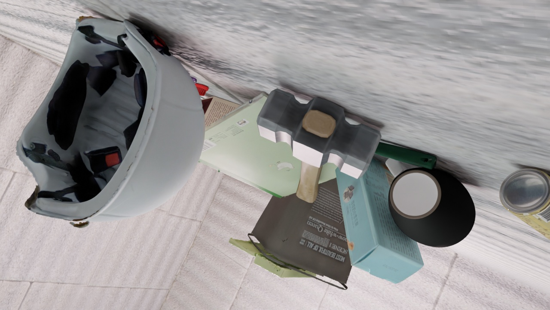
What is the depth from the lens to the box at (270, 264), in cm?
81.1
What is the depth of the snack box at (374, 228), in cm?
52.4
